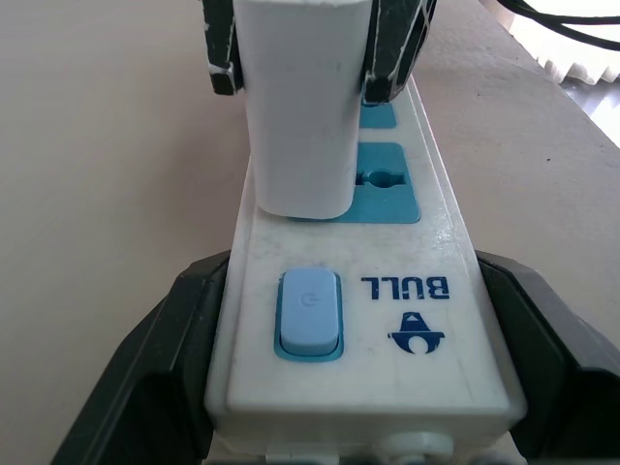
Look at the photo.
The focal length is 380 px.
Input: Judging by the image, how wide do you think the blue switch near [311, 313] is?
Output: 13 millimetres
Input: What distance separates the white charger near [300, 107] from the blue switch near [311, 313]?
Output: 40 millimetres
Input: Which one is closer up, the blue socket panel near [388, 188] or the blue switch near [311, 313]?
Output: the blue switch
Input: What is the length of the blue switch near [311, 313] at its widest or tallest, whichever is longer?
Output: 20 millimetres
